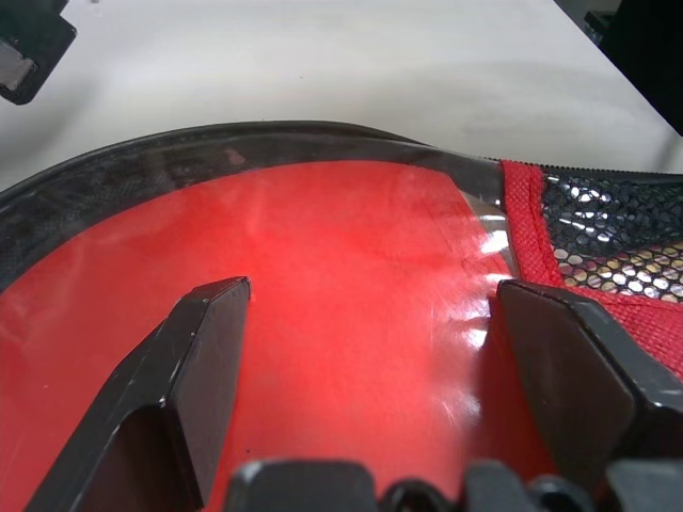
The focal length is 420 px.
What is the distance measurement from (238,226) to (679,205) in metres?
0.129

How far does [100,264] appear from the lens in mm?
116

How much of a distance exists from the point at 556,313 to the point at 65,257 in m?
0.123

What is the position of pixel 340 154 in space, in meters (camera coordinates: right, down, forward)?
(0.000, -0.033, 0.136)

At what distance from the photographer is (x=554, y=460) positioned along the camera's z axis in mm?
77

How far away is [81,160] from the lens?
0.404 feet

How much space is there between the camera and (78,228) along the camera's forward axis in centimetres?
12.1

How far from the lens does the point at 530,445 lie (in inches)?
3.46

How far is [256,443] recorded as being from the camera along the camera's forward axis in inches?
3.49

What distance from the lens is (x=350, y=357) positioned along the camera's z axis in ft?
0.330

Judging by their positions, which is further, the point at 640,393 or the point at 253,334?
the point at 253,334

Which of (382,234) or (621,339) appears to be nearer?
(621,339)

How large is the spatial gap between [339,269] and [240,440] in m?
0.050

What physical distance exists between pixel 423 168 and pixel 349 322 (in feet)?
0.190

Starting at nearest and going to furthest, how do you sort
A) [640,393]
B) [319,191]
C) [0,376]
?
[640,393] < [0,376] < [319,191]

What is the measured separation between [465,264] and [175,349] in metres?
0.078

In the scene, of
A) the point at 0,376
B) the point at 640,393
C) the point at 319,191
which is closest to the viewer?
the point at 640,393

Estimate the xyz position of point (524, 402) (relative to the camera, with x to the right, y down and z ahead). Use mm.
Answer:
(41, 32, 93)

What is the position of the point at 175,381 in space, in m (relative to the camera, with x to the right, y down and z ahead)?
(-0.024, 0.018, 0.061)

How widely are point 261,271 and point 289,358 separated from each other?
0.027m

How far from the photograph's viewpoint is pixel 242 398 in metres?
0.094

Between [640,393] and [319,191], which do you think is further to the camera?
[319,191]

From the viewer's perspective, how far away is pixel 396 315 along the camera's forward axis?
0.107 meters
